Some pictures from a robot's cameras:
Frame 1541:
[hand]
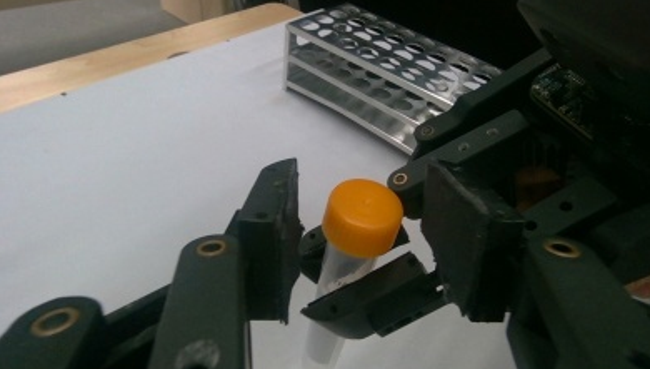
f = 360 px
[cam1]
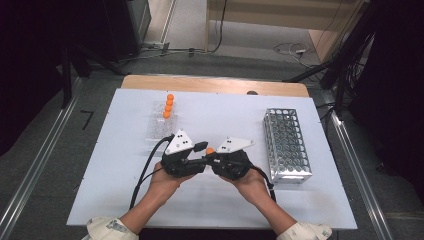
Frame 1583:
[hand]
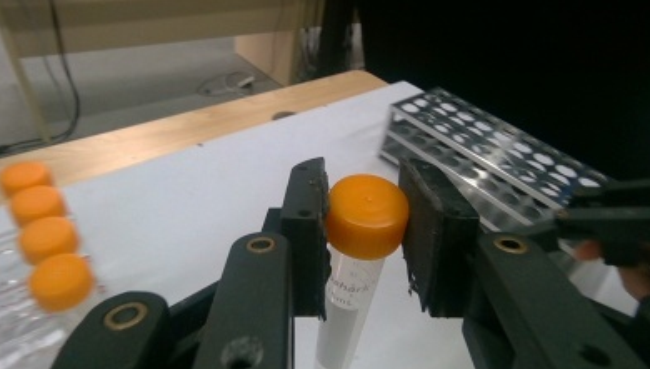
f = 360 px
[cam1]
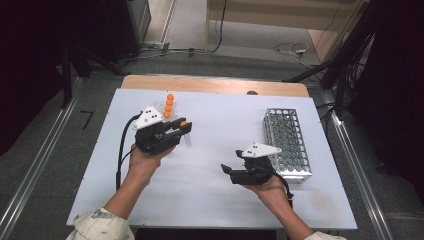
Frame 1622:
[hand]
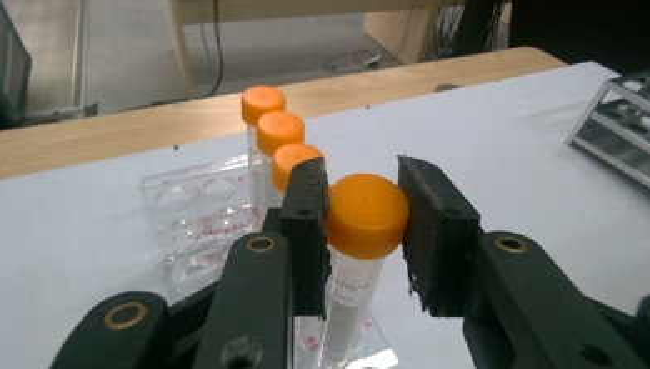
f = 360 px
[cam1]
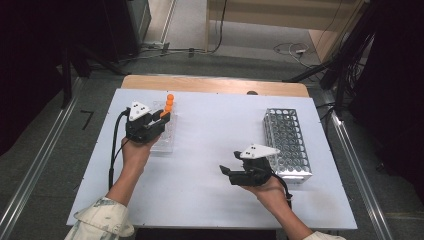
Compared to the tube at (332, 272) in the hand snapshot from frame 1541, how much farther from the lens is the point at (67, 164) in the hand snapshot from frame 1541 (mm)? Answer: 168 mm
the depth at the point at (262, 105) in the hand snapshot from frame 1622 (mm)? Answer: 165 mm
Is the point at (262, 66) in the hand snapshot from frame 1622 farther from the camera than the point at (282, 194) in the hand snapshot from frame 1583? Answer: yes
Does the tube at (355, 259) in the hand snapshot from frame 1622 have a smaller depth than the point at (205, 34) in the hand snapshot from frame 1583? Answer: yes
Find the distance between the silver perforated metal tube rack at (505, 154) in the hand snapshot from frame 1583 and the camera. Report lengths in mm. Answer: 367 mm
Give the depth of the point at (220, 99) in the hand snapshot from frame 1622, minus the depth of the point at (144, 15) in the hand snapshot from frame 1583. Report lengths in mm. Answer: -912 mm
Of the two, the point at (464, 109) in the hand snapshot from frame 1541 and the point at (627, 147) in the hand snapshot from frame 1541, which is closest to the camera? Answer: the point at (627, 147) in the hand snapshot from frame 1541
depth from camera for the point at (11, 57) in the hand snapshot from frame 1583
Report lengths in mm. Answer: 1184 mm
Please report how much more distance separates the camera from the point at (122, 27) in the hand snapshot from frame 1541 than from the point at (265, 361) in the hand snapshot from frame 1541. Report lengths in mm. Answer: 1683 mm
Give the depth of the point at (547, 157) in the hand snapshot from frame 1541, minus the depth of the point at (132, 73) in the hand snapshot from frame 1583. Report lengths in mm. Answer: -1774 mm
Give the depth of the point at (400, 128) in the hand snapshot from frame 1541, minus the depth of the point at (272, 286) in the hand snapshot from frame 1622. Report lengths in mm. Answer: 281 mm
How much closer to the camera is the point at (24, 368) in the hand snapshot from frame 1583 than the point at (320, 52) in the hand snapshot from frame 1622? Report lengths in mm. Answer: 1867 mm
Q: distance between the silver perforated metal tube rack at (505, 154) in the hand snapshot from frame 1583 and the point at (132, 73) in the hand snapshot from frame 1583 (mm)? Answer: 2021 mm
